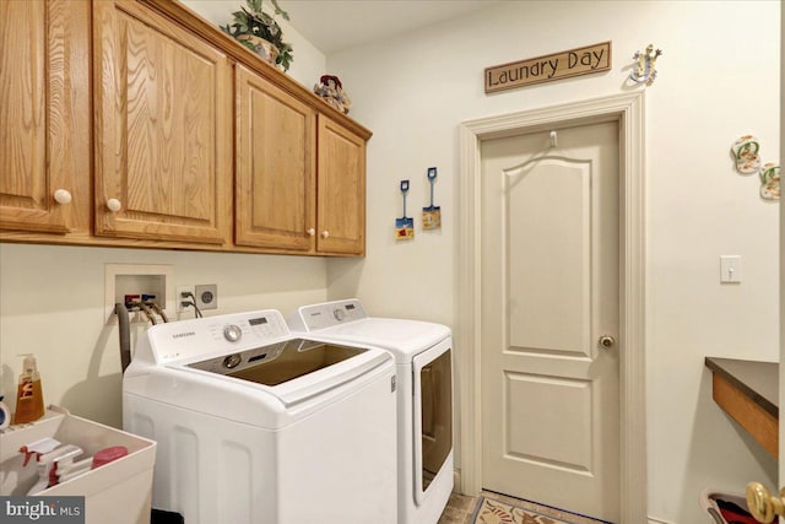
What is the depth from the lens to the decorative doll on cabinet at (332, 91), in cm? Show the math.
Edges: (314, 84), (350, 109)
Real size parallel to the image plane ~ 24.8 cm
Apparent size = sqrt((350 - 314)**2 + (109 - 84)**2) = 44 px
Focal length ~ 360 px
Distance = focal length * real size / apparent size = 360 * 24.8 / 44 = 202.9 cm
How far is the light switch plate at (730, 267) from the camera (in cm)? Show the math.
Edges: (730, 255), (730, 283)
Real size parallel to the image plane ~ 12.4 cm
Apparent size = 283 - 255 = 28 px
Distance = focal length * real size / apparent size = 360 * 12.4 / 28 = 159.4 cm
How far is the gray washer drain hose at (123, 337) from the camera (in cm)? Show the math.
Edges: (118, 303), (126, 369)
Real size parallel to the image plane ~ 22.9 cm
Apparent size = sqrt((126 - 118)**2 + (369 - 303)**2) = 66 px
Distance = focal length * real size / apparent size = 360 * 22.9 / 66 = 124.9 cm
